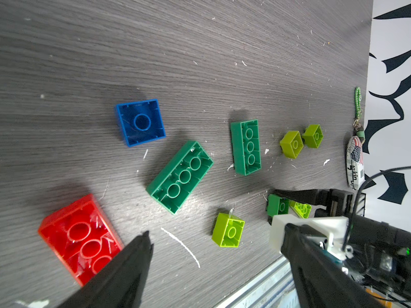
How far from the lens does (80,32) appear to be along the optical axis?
13.3 centimetres

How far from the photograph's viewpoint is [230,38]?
0.208 metres

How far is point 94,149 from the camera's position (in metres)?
0.146

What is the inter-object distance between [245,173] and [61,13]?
21.2cm

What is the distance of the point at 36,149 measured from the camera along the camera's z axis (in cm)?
12.9

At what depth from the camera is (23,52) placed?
4.70 inches

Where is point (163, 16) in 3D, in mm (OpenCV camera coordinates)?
(-39, -123, 164)

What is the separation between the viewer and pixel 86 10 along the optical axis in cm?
13.4

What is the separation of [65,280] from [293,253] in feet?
0.566

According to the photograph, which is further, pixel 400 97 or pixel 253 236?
pixel 400 97

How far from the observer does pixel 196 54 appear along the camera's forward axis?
18.6 centimetres

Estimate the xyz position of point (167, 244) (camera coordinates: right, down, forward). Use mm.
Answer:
(-40, 90, 191)

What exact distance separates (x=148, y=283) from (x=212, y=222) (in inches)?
3.48

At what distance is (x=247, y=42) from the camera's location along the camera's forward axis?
0.223 metres

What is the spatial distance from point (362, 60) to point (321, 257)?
0.681 m

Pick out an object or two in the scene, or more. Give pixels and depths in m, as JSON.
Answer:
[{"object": "red brick", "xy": [80, 240], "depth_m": 0.131}, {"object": "blue brick", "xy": [140, 122], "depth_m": 0.146}, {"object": "lego", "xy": [180, 177], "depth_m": 0.173}, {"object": "lime square brick", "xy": [227, 230], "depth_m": 0.212}]

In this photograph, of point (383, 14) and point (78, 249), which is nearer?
point (78, 249)

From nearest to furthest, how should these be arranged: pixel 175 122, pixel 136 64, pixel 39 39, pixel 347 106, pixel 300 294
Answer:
1. pixel 300 294
2. pixel 39 39
3. pixel 136 64
4. pixel 175 122
5. pixel 347 106
